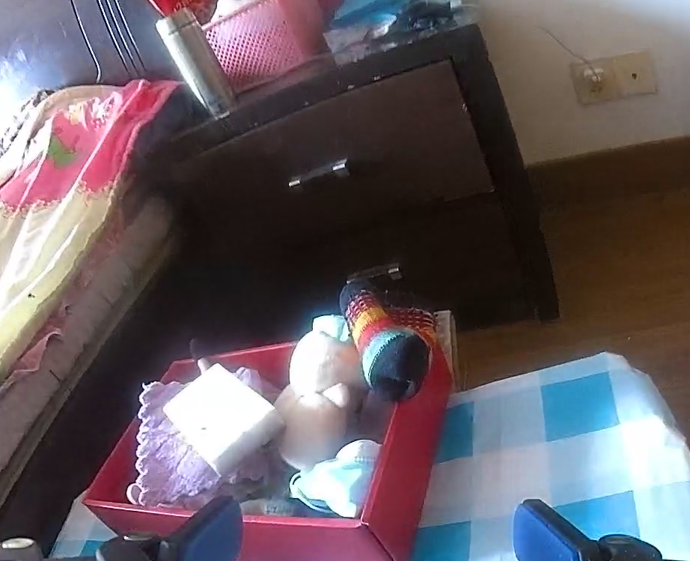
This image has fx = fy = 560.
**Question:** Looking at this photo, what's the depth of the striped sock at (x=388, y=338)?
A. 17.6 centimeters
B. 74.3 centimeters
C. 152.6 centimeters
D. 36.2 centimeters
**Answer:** D

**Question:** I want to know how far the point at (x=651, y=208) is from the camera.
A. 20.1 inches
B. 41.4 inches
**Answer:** B

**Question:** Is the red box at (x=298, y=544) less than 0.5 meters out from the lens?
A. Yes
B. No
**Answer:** A

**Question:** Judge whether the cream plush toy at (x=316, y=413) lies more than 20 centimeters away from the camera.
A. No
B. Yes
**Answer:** B

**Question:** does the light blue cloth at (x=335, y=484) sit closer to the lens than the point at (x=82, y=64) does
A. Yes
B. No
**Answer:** A

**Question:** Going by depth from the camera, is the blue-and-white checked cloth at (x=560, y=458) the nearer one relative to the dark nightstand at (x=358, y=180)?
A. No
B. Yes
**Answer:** B

